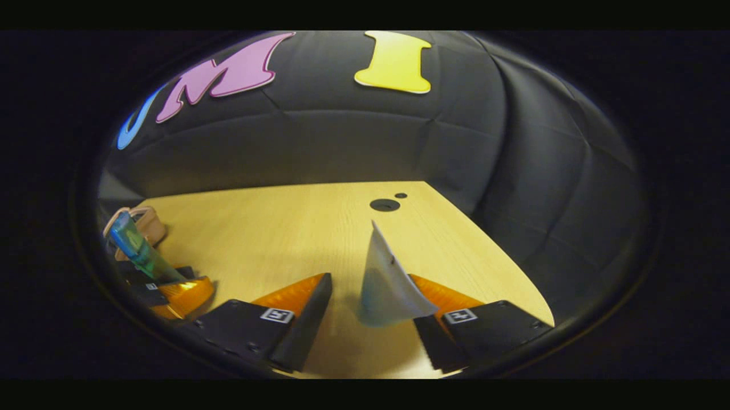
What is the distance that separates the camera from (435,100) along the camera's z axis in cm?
27.2

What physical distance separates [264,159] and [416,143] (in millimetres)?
379

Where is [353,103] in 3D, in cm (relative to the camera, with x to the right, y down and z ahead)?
(-2.5, -27.3, 27.9)

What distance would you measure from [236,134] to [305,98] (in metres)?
0.201

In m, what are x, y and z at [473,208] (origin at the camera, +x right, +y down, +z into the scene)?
(0.439, -0.046, 0.600)

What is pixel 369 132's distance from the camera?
0.340 meters

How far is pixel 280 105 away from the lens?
0.813 ft

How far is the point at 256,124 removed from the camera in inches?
10.53

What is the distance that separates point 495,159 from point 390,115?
41.0cm

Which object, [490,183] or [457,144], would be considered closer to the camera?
[457,144]

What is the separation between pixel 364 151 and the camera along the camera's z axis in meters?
0.376

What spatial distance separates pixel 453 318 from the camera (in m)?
0.062

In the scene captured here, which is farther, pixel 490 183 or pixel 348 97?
pixel 490 183

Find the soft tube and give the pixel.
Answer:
(388, 279)

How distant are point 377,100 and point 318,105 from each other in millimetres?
125

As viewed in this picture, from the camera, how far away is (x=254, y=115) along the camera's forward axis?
0.809ft

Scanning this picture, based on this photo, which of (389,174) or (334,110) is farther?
(389,174)

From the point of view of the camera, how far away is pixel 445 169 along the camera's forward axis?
1.439 feet
